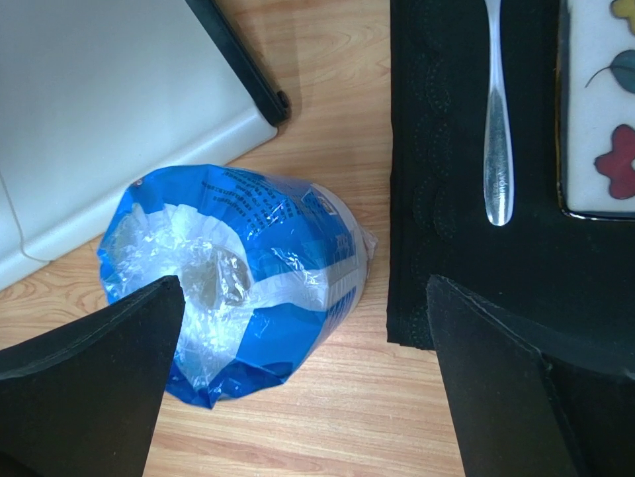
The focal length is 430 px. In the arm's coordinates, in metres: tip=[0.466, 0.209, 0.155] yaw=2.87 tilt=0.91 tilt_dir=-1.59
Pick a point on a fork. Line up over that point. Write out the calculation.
Fork: pixel (496, 120)
Where the gripper would land: (332, 275)
Error right in the image: about 0.074 m
Error up in the image: about 0.082 m
Image right, in the arm's axes = (cos(yaw), sin(yaw)) = (cos(2.87), sin(2.87)) = (-0.963, 0.268)
Image up, in the arm's axes = (-sin(yaw), cos(yaw)) = (-0.268, -0.963)
Move = error right * image right + error up * image up = 0.074 * (-0.963, 0.268) + 0.082 * (-0.268, -0.963) = (-0.093, -0.059) m
Target = tip + move = (0.466, 0.209) + (-0.093, -0.059) = (0.373, 0.150) m
Distance to move = sqrt((-0.093)^2 + (-0.059)^2) = 0.110 m
Lined up before the move (within 0.02 m)? 0.110 >= 0.02, so no
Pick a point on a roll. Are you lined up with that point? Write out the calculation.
Roll: pixel (264, 258)
Where the gripper would land: (332, 275)
Error right in the image: about -0.025 m
Error up in the image: about 0.009 m
Image right, in the arm's axes = (cos(yaw), sin(yaw)) = (cos(2.87), sin(2.87)) = (-0.963, 0.268)
Image up, in the arm's axes = (-sin(yaw), cos(yaw)) = (-0.268, -0.963)
Move = error right * image right + error up * image up = -0.025 * (-0.963, 0.268) + 0.009 * (-0.268, -0.963) = (0.022, -0.015) m
Target = tip + move = (0.466, 0.209) + (0.022, -0.015) = (0.488, 0.194) m
Distance to move = sqrt(0.022^2 + (-0.015)^2) = 0.027 m
Lined up (within 0.02 m)? 0.027 >= 0.02, so no
